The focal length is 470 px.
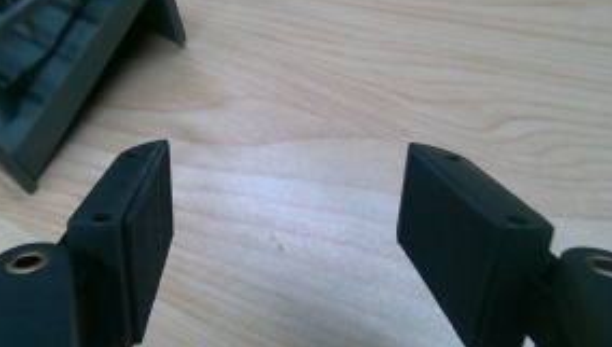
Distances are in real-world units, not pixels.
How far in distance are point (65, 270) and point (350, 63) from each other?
153 millimetres

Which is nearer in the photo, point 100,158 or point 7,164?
point 7,164

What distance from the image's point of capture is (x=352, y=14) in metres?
0.210

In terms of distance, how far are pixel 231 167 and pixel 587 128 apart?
0.123 metres

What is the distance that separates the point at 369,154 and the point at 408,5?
82mm

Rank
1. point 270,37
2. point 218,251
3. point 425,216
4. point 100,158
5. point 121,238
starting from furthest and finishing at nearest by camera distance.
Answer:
1. point 270,37
2. point 100,158
3. point 218,251
4. point 425,216
5. point 121,238

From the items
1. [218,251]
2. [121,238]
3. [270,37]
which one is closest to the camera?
[121,238]

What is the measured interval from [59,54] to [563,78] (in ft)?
0.618

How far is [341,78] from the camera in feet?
0.622

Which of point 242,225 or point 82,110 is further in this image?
point 82,110

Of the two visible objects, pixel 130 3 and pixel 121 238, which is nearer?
pixel 121 238

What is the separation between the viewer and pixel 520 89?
0.597 ft

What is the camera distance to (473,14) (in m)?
0.206

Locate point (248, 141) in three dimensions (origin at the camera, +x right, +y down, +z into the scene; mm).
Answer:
(-22, -12, 175)

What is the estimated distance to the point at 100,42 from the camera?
166 mm

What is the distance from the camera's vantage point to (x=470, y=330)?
8.3 centimetres

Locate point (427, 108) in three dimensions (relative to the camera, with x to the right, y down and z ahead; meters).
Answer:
(0.044, -0.024, 0.179)

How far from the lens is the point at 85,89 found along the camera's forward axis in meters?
0.169

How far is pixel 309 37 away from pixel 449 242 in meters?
0.137

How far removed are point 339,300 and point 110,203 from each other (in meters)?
0.087

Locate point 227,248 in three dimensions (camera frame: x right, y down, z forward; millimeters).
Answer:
(-26, 25, 152)

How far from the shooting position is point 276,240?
0.153m

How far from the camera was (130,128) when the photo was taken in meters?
0.182
